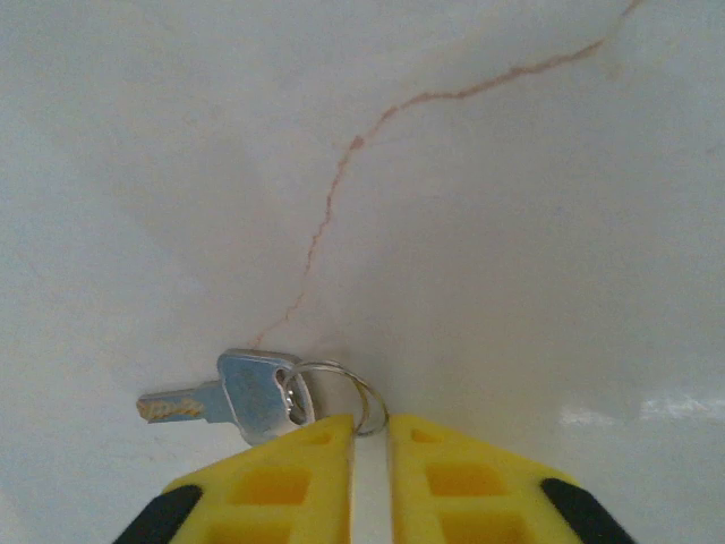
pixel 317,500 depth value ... 60 millimetres.
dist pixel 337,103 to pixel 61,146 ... 64 millimetres.
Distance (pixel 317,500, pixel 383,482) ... 45 millimetres.
